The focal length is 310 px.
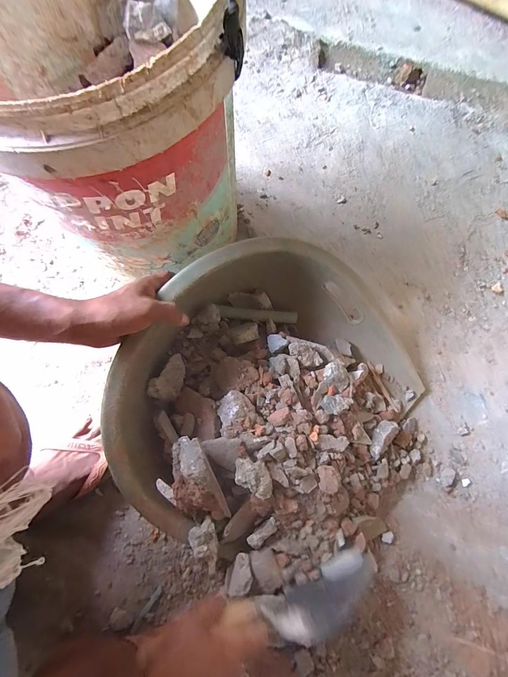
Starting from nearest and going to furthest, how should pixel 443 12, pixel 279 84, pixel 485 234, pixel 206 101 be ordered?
pixel 206 101 < pixel 485 234 < pixel 279 84 < pixel 443 12

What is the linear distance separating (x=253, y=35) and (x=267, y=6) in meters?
0.18

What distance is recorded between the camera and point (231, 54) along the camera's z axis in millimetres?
248

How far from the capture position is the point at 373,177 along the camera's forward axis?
0.62 metres

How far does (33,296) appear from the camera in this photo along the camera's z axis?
307 mm

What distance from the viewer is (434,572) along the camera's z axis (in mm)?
454

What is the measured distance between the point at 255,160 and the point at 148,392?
502 mm

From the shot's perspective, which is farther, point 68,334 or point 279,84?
point 279,84

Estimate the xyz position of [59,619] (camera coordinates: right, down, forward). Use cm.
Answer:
(-26.9, 39.0, 42.7)

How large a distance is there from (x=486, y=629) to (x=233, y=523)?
1.257 feet

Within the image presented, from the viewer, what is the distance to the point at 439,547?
1.534 feet

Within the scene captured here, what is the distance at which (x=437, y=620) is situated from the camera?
0.42 m

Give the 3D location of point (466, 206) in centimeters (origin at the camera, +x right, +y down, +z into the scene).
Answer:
(41.9, -26.0, 60.8)

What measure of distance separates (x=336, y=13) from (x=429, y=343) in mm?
876

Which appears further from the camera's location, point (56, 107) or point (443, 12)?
point (443, 12)

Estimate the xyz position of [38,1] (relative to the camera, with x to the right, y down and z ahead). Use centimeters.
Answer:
(-24.9, -39.0, 35.5)

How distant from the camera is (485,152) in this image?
25.20 inches

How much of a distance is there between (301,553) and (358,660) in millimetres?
149

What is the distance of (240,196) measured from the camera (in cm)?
60.7

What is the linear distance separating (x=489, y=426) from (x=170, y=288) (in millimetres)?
550

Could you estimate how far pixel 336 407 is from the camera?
42.0 centimetres

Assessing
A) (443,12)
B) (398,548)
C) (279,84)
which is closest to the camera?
(398,548)

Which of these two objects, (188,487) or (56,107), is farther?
(188,487)
